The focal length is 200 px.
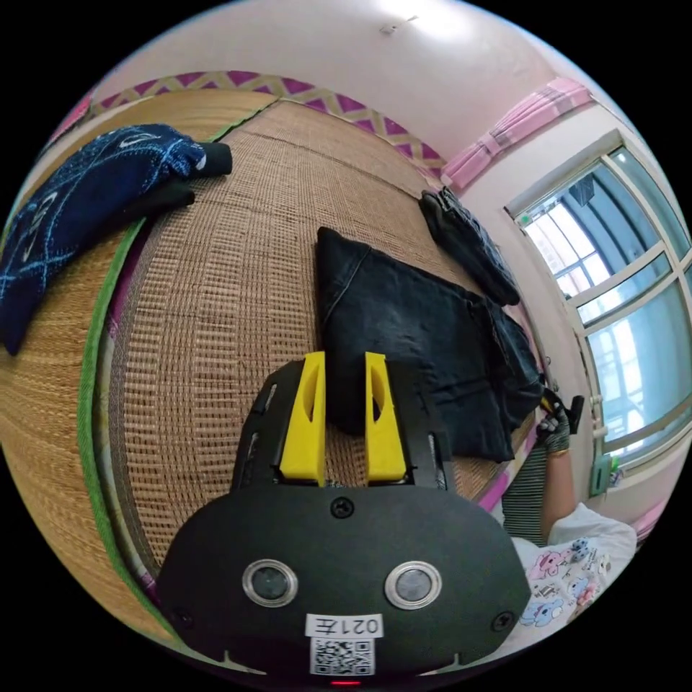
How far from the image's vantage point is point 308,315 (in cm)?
19.3
